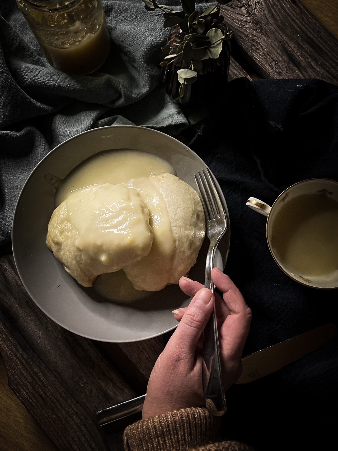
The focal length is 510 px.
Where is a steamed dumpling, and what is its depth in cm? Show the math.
Position in the image: (168, 231)
Edges: (160, 289), (175, 177)
Span in the image = √((175 − 160)² + (289 − 177)²) = 113 px
Actual span ≈ 10.1 cm
Depth = focal length × actual span / span in the image = 510 × 10.1 / 113 = 45.6 cm
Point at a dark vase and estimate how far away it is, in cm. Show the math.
Position in the image: (204, 79)
Edges: (168, 93), (229, 58)
Span in the image = √((229 − 168)² + (93 − 58)²) = 70 px
Actual span ≈ 6.7 cm
Depth = focal length × actual span / span in the image = 510 × 6.7 / 70 = 48.8 cm
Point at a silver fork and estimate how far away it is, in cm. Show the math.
Position in the image: (211, 328)
Edges: (207, 169), (214, 414)
Span in the image = √((214 − 207)² + (414 − 169)²) = 245 px
Actual span ≈ 21.5 cm
Depth = focal length × actual span / span in the image = 510 × 21.5 / 245 = 44.8 cm
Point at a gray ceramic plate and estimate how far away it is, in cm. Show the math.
Position in the image: (53, 274)
Edges: (93, 339), (102, 127)
Span in the image = √((102 − 93)² + (339 − 127)²) = 212 px
Actual span ≈ 19.6 cm
Depth = focal length × actual span / span in the image = 510 × 19.6 / 212 = 47.2 cm
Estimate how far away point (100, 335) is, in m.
0.458
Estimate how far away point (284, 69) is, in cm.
52.1
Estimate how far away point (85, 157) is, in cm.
48.8
